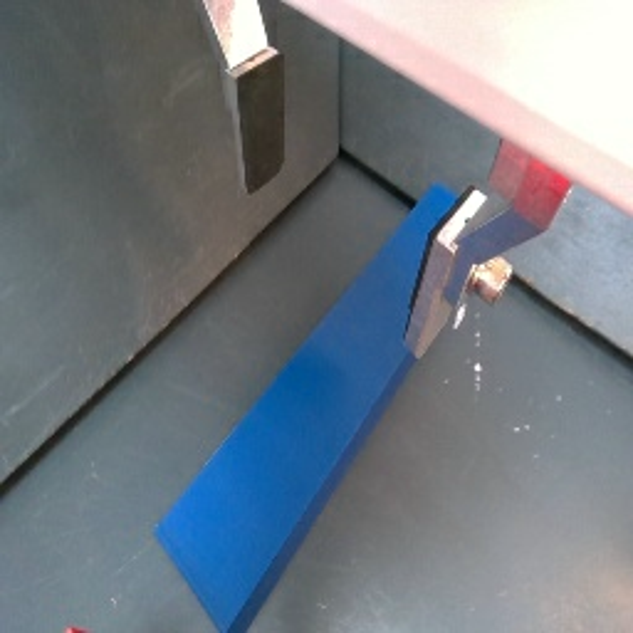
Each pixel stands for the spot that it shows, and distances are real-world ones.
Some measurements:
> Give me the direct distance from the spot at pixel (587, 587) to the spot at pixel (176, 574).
approx. 176 millimeters
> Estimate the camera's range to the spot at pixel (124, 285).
approx. 196 millimeters
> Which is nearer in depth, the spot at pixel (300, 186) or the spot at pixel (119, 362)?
the spot at pixel (119, 362)
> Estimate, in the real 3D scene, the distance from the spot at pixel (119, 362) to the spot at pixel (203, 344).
approx. 43 millimeters
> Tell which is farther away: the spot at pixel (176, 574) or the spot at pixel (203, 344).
the spot at pixel (203, 344)
